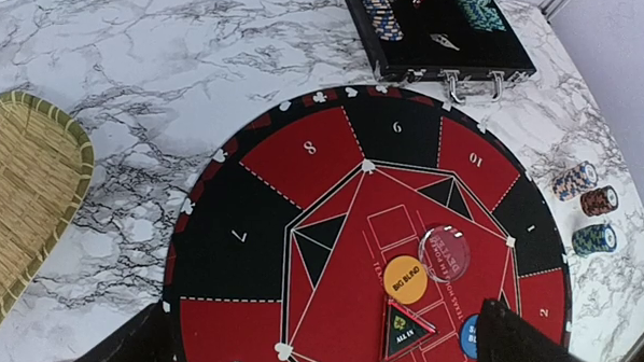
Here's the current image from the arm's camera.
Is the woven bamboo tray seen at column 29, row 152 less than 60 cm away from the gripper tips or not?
Yes.
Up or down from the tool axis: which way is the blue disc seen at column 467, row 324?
To aim directly at the blue disc seen at column 467, row 324, the end effector must shift, in its own frame, down.
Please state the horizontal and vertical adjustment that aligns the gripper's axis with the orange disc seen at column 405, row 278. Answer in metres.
The in-plane displacement from the gripper axis to the orange disc seen at column 405, row 278 amounts to 0.082 m to the right and 0.177 m down.
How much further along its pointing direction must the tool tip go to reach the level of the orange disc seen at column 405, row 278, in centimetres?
About 18.3 cm along the axis.
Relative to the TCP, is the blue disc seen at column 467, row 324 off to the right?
Yes.
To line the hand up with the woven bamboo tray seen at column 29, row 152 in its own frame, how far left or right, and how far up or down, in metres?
You'd move 0.287 m to the left and 0.042 m down.
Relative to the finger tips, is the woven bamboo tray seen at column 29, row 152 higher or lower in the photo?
The woven bamboo tray seen at column 29, row 152 is higher in the photo.
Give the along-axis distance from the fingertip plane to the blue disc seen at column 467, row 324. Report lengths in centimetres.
15.3 cm forward.
